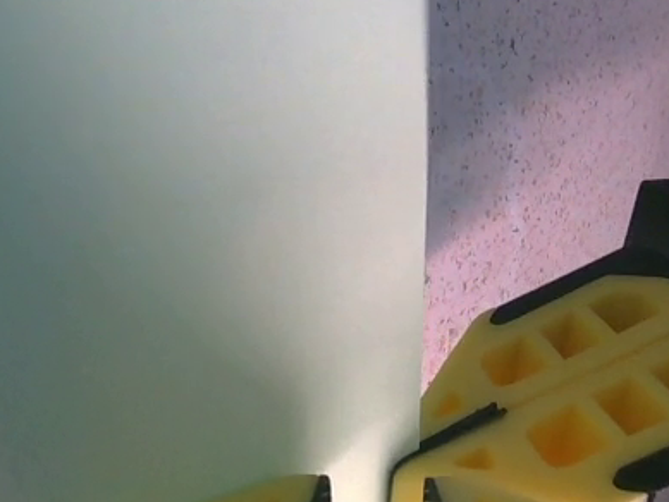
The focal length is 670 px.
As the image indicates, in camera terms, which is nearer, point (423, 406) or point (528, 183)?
point (423, 406)

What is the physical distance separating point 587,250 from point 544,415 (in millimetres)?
239

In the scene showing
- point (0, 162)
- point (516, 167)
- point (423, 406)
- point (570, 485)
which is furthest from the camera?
point (516, 167)

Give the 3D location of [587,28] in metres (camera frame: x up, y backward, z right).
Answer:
(0.094, -0.278, 0.107)

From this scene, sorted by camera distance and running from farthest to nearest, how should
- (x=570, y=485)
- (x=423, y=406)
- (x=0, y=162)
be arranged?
(x=423, y=406) → (x=570, y=485) → (x=0, y=162)

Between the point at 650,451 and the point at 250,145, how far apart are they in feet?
0.241

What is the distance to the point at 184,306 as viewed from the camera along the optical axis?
8.2 cm

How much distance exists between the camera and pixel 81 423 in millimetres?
85

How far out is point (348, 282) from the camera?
3.68 inches

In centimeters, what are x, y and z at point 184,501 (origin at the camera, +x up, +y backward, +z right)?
(-3.3, -9.0, -2.0)

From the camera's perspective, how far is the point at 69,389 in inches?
3.27

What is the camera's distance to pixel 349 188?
89 millimetres

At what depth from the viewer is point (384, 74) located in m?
0.087

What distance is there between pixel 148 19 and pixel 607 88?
11.51 inches

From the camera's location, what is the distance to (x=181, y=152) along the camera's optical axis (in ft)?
0.248

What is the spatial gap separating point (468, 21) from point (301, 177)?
136 millimetres

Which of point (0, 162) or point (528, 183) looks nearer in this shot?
point (0, 162)

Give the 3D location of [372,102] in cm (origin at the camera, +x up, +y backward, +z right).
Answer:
(1.9, -8.7, 0.5)

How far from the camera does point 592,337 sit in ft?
0.396

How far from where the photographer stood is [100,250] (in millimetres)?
76

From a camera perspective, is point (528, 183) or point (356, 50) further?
point (528, 183)

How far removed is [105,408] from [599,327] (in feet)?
0.283
